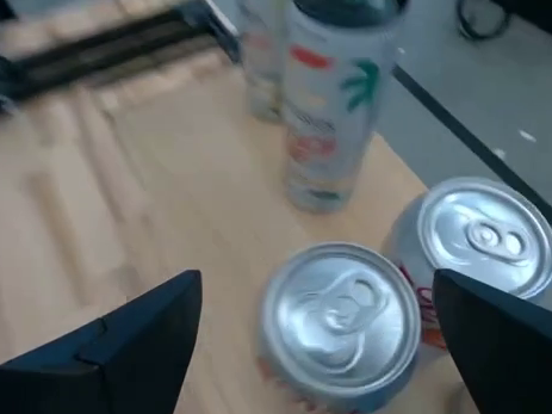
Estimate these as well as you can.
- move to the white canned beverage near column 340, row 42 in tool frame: 13 mm to the right, then 68 mm up, then 88 mm forward
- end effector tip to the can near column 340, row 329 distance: 34 mm
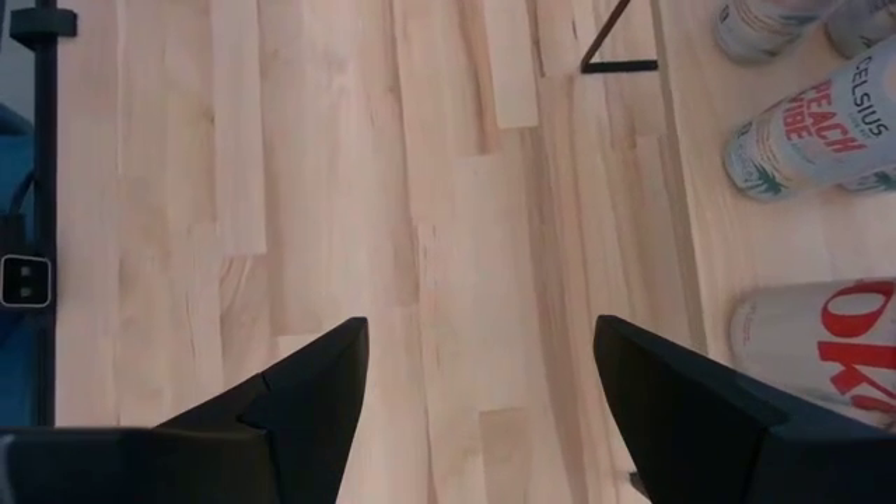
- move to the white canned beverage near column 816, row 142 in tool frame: 178 mm to the right, then 29 mm up, then 139 mm forward
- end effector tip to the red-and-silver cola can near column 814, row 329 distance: 204 mm
